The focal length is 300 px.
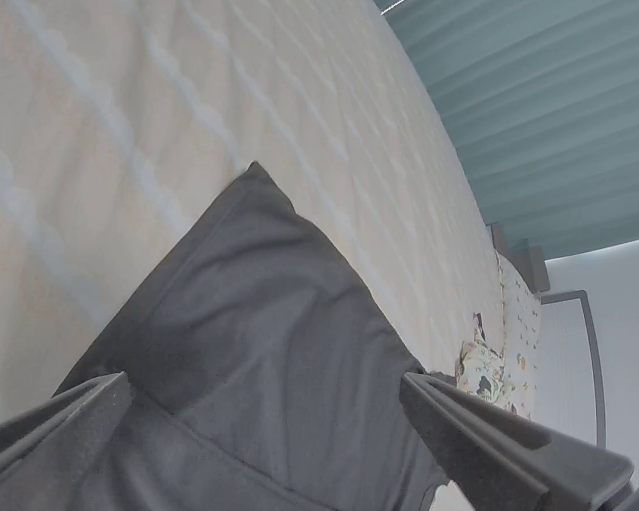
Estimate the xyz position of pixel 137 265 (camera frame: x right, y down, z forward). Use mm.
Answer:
(-105, 7, 152)

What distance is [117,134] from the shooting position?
0.485 feet

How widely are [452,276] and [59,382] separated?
2.328 feet

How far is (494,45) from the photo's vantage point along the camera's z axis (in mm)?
1081

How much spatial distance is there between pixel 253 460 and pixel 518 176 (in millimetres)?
1834

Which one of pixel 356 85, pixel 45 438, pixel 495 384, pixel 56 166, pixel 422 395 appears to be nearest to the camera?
pixel 45 438

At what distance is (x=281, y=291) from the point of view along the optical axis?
0.23 meters

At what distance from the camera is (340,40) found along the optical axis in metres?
0.47

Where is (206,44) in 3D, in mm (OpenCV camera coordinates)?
(-96, -193, 218)

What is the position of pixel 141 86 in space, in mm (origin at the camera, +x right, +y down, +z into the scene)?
(-121, -120, 164)

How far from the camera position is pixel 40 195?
110 mm

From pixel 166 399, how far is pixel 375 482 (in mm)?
284

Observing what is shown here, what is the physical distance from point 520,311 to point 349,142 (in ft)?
4.20

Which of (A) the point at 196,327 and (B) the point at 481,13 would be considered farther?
(B) the point at 481,13

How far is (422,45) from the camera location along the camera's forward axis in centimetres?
117.9

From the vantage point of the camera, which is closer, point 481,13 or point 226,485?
point 226,485

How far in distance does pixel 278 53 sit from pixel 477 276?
907 millimetres

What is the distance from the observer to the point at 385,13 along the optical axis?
43.72 inches

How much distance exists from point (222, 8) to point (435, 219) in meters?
0.57

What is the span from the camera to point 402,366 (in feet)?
1.24

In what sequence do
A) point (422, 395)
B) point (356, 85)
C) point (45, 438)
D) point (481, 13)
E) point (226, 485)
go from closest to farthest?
point (45, 438)
point (422, 395)
point (226, 485)
point (356, 85)
point (481, 13)

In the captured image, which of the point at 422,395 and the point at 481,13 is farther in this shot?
the point at 481,13

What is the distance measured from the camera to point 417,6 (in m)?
1.05
